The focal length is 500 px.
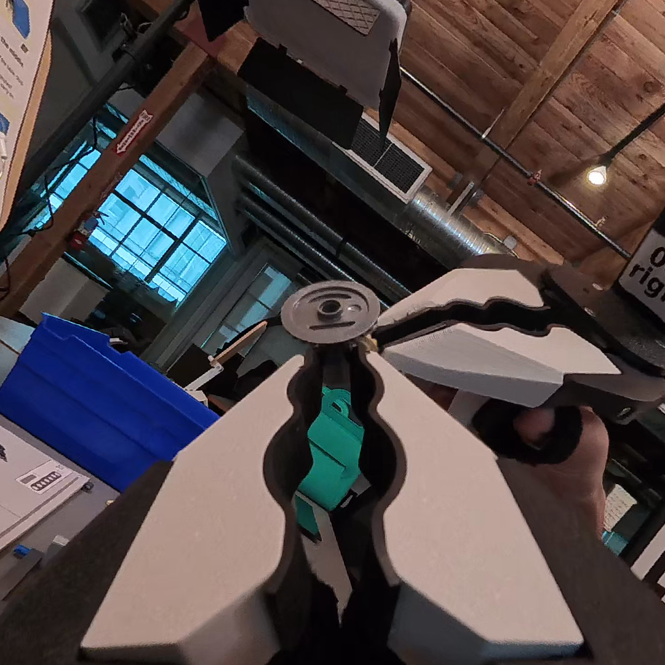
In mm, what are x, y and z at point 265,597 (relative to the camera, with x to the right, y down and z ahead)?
(-9, 38, 65)

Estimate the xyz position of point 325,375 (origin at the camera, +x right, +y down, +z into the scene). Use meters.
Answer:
(-0.002, 0.015, 0.146)

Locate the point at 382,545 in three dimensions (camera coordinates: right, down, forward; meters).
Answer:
(0.008, 0.034, 0.073)

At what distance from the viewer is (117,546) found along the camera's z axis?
0.074 meters

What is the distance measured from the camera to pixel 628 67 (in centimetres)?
294.6

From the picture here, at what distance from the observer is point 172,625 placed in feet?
0.198

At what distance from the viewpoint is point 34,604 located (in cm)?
6.4

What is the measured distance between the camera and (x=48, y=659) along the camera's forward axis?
56mm

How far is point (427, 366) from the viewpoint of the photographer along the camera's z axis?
15.2 cm

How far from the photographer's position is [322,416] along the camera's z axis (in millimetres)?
1420

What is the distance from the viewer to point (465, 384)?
0.157m

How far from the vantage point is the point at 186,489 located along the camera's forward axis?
0.282 feet
